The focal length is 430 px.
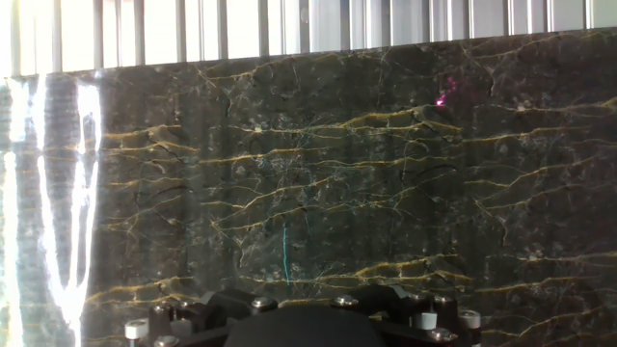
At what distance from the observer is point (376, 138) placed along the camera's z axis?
42.9cm

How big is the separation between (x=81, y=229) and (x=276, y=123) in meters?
0.21

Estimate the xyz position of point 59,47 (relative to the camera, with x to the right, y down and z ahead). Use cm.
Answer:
(-24.6, -11.9, 42.6)

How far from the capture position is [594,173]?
432 mm

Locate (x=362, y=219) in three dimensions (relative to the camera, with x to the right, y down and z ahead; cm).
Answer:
(5.1, 4.9, 42.9)

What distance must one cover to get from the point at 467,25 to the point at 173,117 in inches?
11.94

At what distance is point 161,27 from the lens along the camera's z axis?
1.406 ft

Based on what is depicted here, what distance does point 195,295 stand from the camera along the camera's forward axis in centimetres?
42.6

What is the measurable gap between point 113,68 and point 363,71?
0.799ft

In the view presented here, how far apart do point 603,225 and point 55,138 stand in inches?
21.36

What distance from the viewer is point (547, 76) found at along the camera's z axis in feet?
1.42

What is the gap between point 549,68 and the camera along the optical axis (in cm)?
43.2

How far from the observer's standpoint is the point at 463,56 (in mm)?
430

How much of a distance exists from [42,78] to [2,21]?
0.07m

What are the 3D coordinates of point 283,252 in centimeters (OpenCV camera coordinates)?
(-2.7, 8.1, 42.7)

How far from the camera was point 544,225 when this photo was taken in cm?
43.1

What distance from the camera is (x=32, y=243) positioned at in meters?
0.42

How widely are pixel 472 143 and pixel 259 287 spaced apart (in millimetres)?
253
